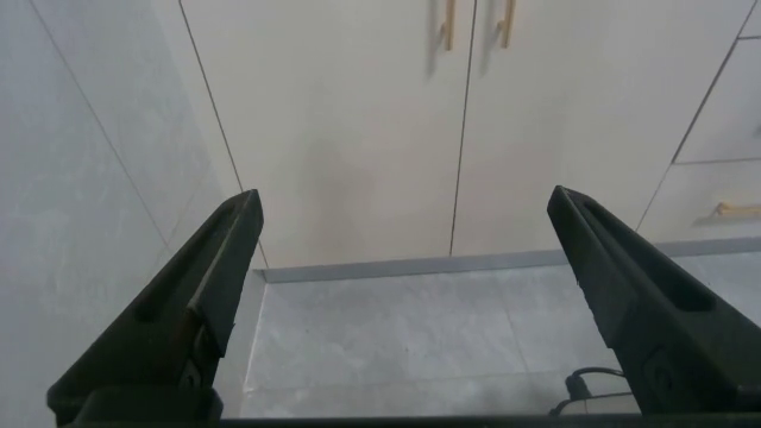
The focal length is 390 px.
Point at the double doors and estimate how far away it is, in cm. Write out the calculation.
Location: (357, 119)
Edges: (225, 133), (683, 133)
Apparent span = 683 - 225 = 458 px
True span ≈ 83.0 cm
Distance from the camera = focal length · true span / apparent span = 390 · 83.0 / 458 = 70.7 cm
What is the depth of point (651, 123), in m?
0.693
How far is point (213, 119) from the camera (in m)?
0.635
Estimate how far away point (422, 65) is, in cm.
60.6
